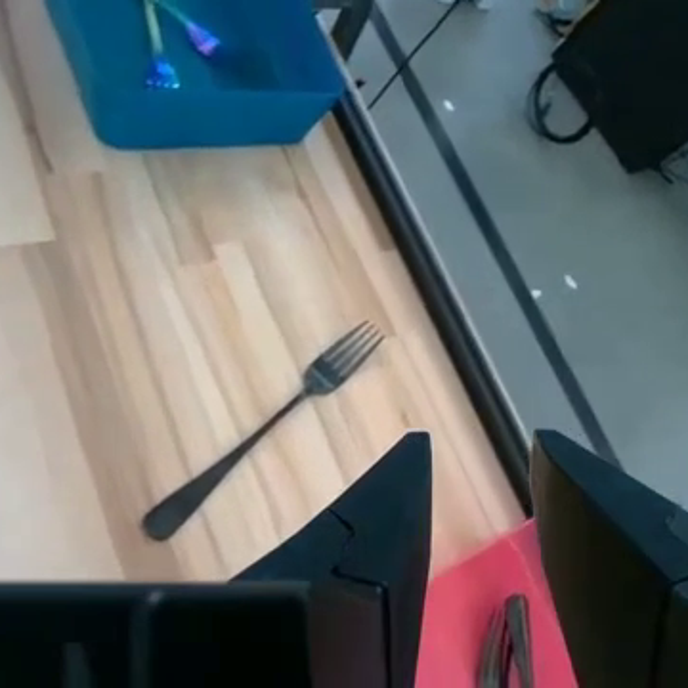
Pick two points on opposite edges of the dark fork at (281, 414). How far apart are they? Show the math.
True span ≈ 21.6 cm
Endpoints: (150, 536), (375, 329)
Span in pixels = √((375 − 150)² + (536 − 329)²) = 306 px
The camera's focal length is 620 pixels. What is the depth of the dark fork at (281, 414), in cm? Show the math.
Distance from the camera = focal length × true span / span in pixels = 620 × 21.6 / 306 = 43.8 cm
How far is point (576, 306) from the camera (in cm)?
194.0
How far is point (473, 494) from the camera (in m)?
0.474
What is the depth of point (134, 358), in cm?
38.9
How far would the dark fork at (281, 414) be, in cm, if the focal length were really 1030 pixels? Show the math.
Distance from the camera = focal length × true span / span in pixels = 1030 × 21.6 / 306 = 72.7 cm
